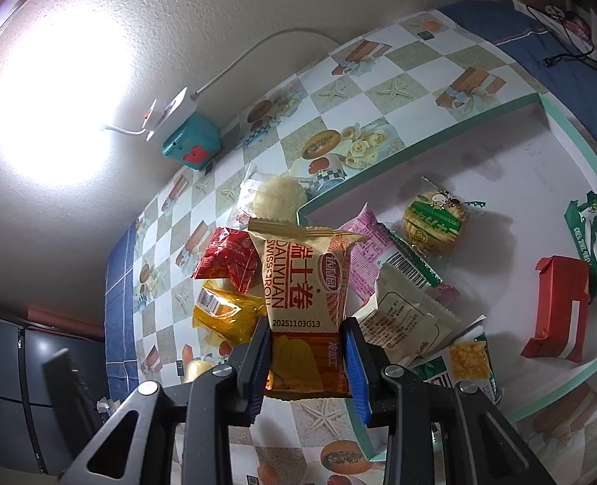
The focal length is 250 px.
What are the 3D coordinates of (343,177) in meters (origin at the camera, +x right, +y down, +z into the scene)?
(0.047, -0.070, 0.259)

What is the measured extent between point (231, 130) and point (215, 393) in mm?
454

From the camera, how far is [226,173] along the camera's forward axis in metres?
0.386

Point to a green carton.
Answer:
[596, 243]

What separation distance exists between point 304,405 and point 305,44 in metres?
0.514

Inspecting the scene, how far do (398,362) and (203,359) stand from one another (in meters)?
0.258

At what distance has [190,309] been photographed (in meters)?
0.339

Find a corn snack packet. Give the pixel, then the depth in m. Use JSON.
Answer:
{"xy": [465, 362], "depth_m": 0.125}

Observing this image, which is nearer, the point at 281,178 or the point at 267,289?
the point at 267,289

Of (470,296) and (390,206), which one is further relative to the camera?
(390,206)

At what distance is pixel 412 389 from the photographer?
63mm

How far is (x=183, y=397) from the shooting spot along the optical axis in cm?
6.6

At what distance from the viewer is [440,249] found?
0.163 m

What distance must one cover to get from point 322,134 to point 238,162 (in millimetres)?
149

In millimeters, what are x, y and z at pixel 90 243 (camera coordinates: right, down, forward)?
(-673, -8, 607)

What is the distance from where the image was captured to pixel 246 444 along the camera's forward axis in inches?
8.76

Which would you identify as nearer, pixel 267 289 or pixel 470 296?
pixel 267 289

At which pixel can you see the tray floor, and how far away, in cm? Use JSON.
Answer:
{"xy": [506, 173], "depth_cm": 16.2}

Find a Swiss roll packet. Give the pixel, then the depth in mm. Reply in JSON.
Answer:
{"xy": [305, 288], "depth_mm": 112}

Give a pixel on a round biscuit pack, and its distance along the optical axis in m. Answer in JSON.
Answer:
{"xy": [436, 220], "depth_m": 0.167}

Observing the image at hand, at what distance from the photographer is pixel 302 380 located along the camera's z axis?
0.338 feet

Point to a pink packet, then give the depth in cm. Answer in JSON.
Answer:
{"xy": [368, 251], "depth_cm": 17.8}

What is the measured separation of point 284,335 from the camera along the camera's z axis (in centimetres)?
10.7
